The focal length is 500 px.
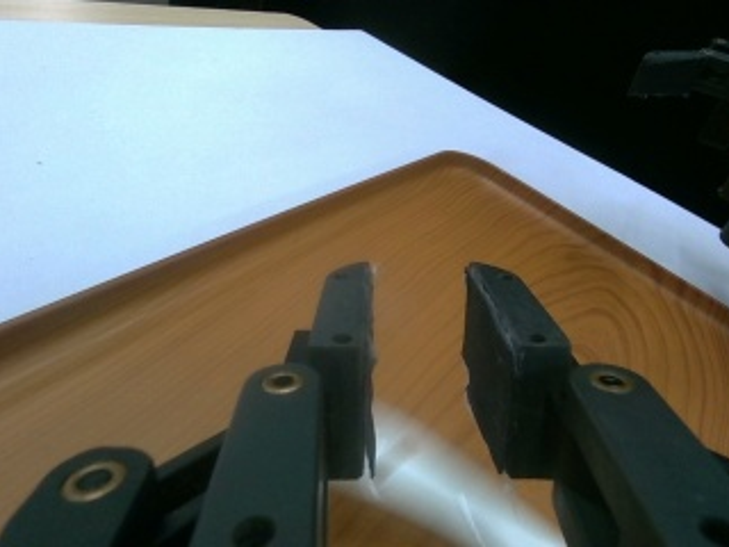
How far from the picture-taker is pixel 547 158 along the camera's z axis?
0.464 m

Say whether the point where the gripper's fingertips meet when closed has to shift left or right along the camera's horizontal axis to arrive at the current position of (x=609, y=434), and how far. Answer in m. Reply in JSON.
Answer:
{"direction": "right", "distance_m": 0.018}

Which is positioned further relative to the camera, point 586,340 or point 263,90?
point 263,90

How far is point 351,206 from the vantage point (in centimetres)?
26.6

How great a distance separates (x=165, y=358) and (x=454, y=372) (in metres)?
0.106

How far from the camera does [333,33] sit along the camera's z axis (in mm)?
546

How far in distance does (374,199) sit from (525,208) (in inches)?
4.86

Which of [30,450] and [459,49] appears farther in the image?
[459,49]

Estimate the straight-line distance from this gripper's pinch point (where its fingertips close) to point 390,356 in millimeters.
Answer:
80

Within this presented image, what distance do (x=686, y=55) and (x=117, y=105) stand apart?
0.328 metres

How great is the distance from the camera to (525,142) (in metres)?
0.482

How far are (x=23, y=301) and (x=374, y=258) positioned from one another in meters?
0.139

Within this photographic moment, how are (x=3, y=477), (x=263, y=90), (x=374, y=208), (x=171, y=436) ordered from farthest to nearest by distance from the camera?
(x=263, y=90), (x=374, y=208), (x=171, y=436), (x=3, y=477)

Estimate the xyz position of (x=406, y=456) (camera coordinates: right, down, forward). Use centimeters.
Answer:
(1.4, 5.9, 15.8)

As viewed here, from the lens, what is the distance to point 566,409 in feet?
0.228

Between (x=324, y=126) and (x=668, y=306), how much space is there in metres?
0.254

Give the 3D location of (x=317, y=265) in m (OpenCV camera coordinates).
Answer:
(-0.020, -0.004, 0.217)

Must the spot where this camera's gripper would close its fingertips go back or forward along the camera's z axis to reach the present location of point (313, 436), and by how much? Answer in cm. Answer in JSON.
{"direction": "back", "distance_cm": 5.5}

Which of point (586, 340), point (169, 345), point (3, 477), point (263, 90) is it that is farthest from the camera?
point (263, 90)

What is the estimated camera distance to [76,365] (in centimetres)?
14.4

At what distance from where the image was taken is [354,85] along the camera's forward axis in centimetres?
43.2

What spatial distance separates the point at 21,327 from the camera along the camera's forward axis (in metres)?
0.138

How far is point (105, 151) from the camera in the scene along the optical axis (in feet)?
0.772

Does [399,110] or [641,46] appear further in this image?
[641,46]

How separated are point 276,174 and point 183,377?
148mm

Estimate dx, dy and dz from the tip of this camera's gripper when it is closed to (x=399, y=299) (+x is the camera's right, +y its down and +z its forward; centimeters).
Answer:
(0.4, 0.4, 10.6)

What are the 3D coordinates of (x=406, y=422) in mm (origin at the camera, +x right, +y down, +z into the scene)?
(14, 51, 168)
